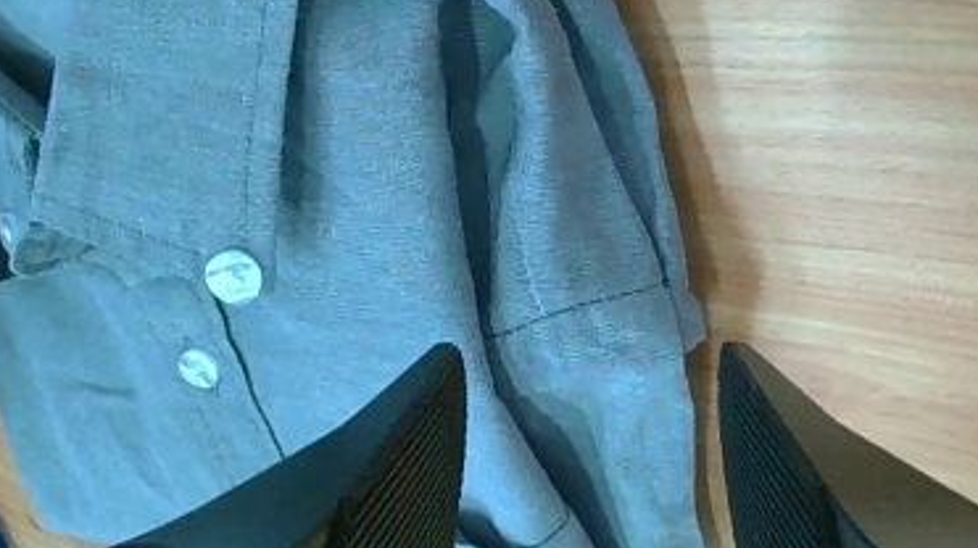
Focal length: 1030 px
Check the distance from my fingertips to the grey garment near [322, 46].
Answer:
0.091 m
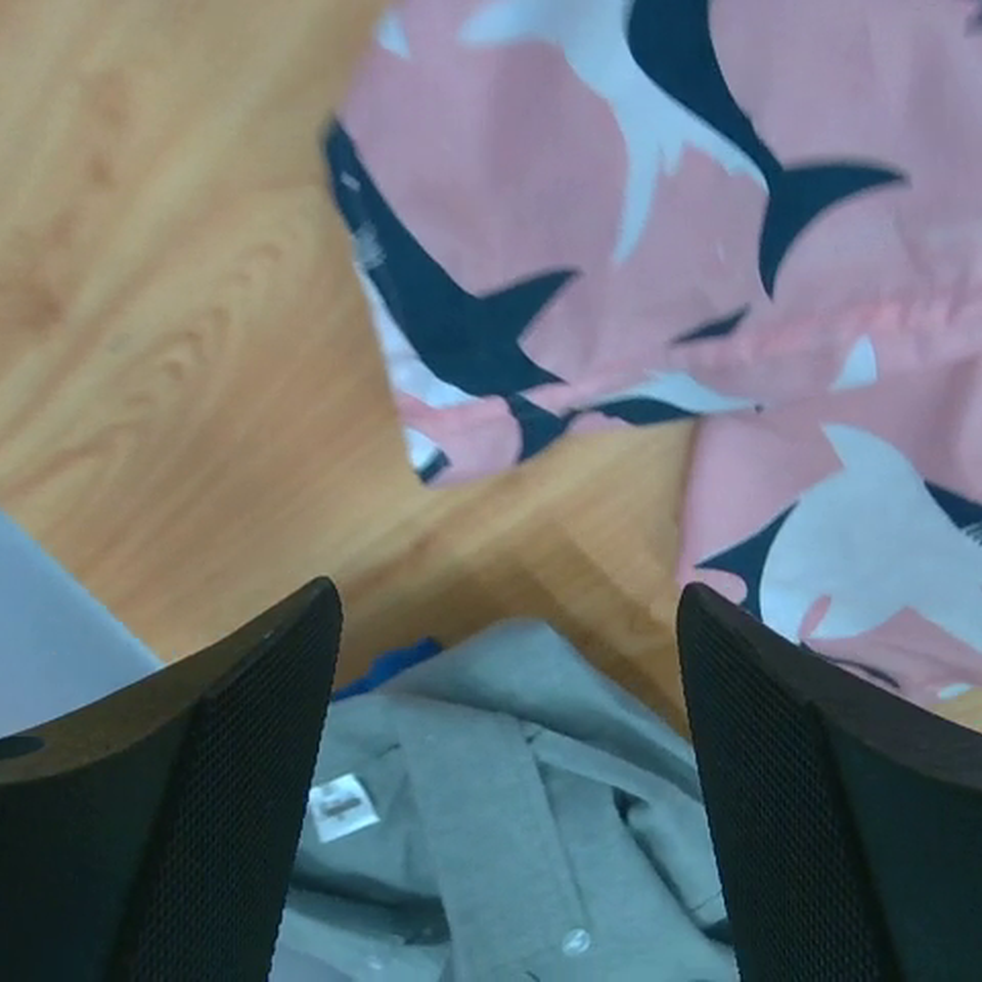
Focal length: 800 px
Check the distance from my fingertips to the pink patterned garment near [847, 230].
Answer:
0.144 m
